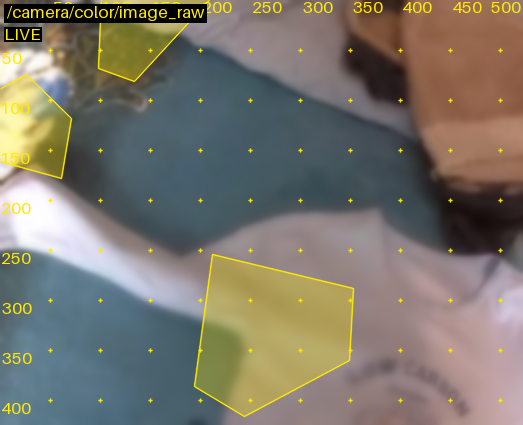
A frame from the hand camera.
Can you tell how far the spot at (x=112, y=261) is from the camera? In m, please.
0.385
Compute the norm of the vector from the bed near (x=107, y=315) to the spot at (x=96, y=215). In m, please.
0.087
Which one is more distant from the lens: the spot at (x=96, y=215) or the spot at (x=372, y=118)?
spot at (x=372, y=118)
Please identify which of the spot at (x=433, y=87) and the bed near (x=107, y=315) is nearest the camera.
bed near (x=107, y=315)
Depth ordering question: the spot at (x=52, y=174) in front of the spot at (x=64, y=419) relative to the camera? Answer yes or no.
no
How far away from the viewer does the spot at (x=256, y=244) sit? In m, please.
0.429
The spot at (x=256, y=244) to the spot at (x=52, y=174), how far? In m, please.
0.212
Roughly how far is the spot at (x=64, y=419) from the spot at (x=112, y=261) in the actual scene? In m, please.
0.138
